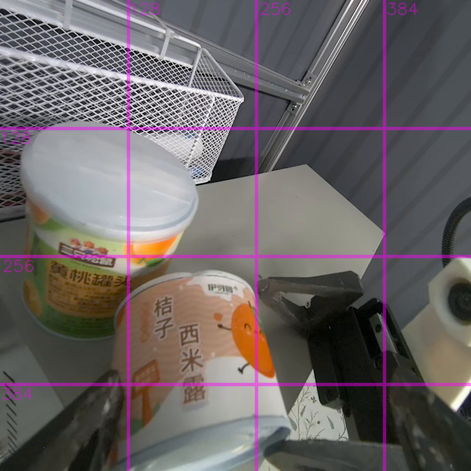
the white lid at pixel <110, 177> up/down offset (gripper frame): Up 5 centimetres
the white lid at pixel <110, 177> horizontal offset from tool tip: Left 6 centimetres
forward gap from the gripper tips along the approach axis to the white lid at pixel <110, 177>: 6 centimetres
